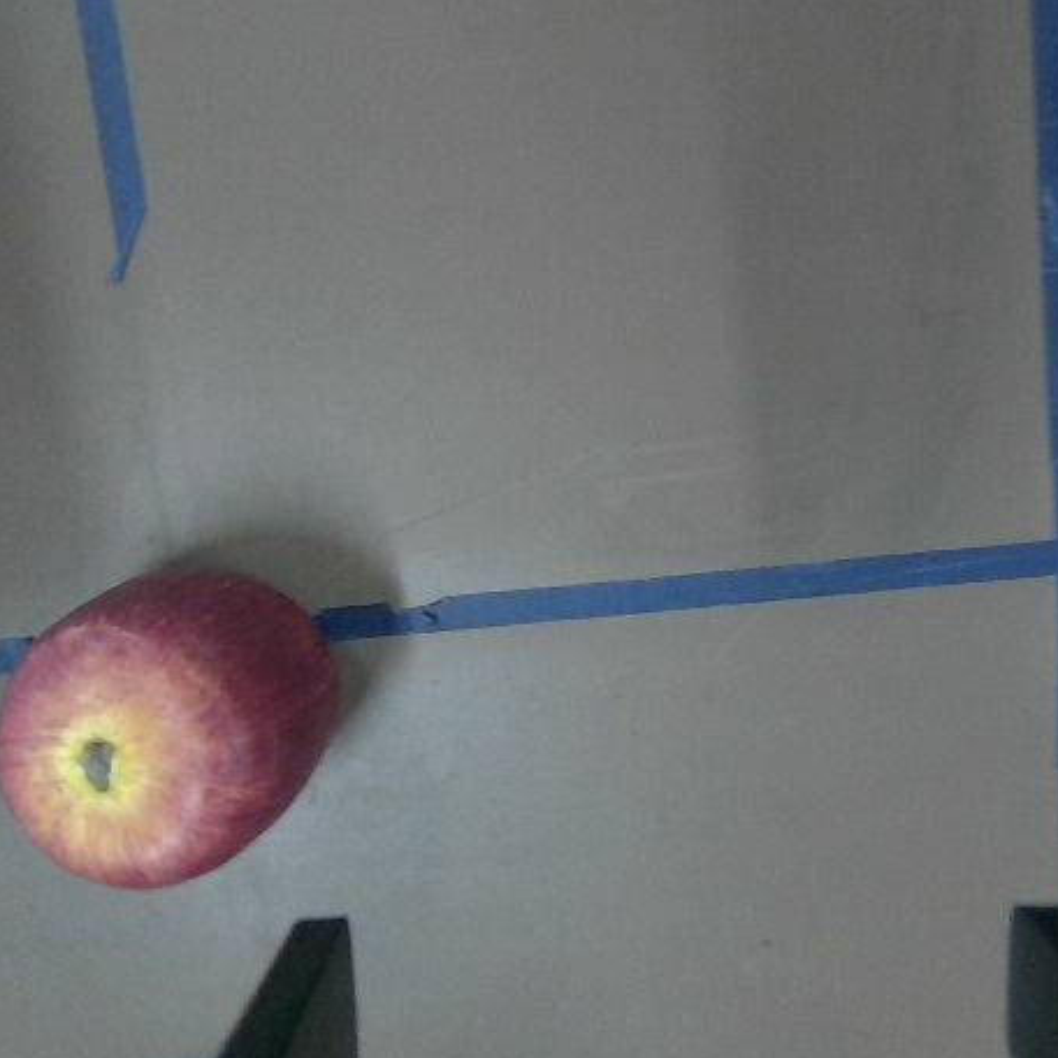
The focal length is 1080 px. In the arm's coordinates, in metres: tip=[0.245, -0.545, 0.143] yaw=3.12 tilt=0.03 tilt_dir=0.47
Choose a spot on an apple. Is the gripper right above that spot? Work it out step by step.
Apple: pixel (163, 722)
Going straight down, the gripper lands at: (649, 689)
Offset right in the image ≈ -0.112 m
Offset up in the image ≈ 0.010 m (as if seen from straight overhead; perspective puts the point's pixel below the landing spot)
Image right, in the arm's axes = (cos(yaw), sin(yaw)) = (cos(3.12), sin(3.12)) = (-1.000, 0.022)
Image up, in the arm's axes = (-sin(yaw), cos(yaw)) = (-0.022, -1.000)
Move = offset right * image right + offset up * image up = -0.112 * (-1.000, 0.022) + 0.010 * (-0.022, -1.000) = (0.112, -0.012) m
Target = tip + move = (0.245, -0.545) + (0.112, -0.012) = (0.357, -0.557) m
Distance to move = sqrt(0.112^2 + (-0.012)^2) = 0.113 m
Lined up (within 0.02 m)? 0.113 >= 0.02, so no
